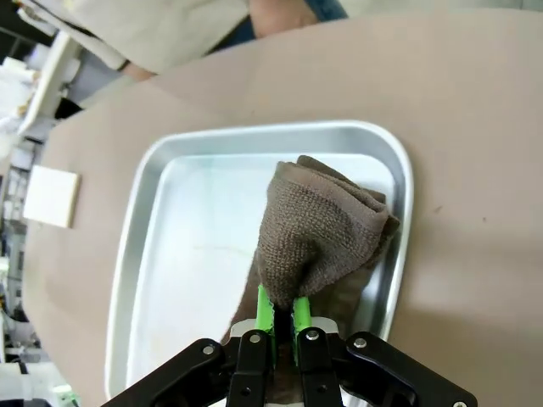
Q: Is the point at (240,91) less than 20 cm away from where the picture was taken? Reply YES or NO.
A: NO
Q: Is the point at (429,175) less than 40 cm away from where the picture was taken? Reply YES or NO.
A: YES
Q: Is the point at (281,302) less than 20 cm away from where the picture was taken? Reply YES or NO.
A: YES
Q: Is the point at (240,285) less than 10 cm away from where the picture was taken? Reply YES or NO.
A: NO
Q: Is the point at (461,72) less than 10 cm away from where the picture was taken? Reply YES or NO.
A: NO
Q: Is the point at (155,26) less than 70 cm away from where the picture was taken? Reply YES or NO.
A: YES
